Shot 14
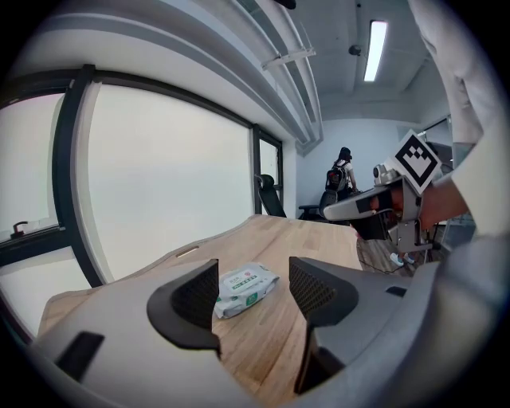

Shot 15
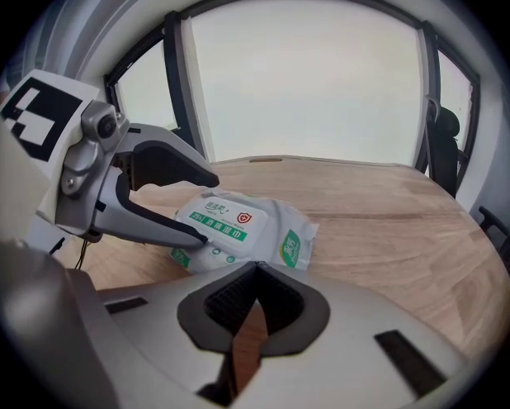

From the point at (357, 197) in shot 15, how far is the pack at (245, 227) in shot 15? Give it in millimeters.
232

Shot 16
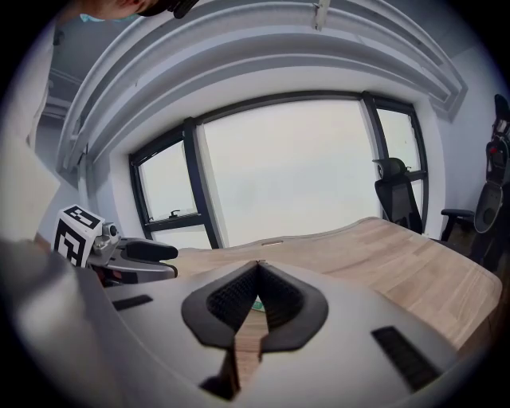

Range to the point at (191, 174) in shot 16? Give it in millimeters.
919

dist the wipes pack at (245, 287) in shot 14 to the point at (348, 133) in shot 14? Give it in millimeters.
3759

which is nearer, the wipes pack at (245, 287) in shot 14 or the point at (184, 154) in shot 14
wipes pack at (245, 287) in shot 14

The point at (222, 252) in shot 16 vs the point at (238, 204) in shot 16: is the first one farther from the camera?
No.

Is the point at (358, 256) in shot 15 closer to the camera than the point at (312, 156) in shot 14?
Yes.

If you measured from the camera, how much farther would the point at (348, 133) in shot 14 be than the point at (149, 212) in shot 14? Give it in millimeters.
1725

